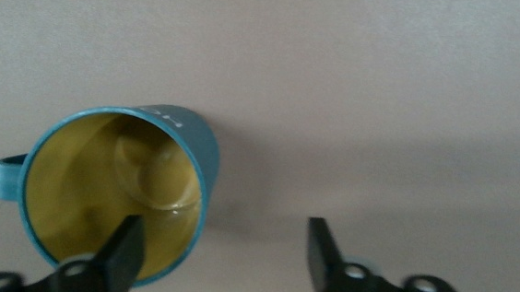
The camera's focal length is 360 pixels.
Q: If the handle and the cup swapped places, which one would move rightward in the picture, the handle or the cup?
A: the handle
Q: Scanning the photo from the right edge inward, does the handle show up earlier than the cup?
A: no
